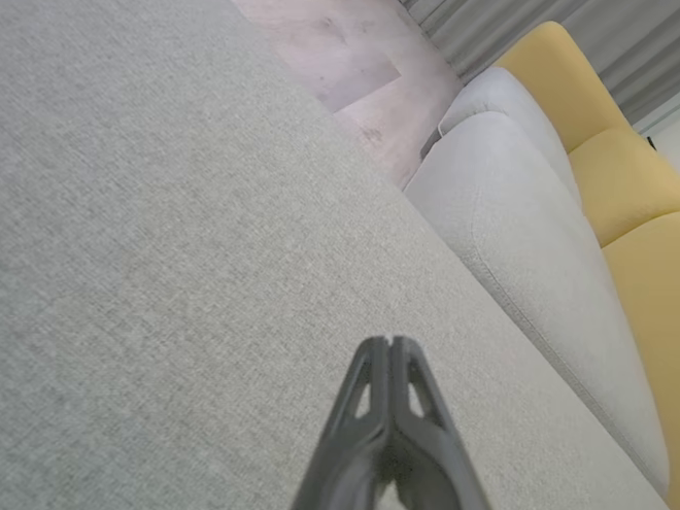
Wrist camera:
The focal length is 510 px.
estimated depth of the point at (455, 161) = 103 centimetres.
estimated depth of the point at (575, 343) = 65 centimetres.
estimated depth of the point at (477, 354) = 32 centimetres.
estimated depth of the point at (105, 242) = 18 centimetres.
estimated depth of the point at (252, 123) = 30 centimetres.
estimated depth of the point at (645, 90) = 312 centimetres.
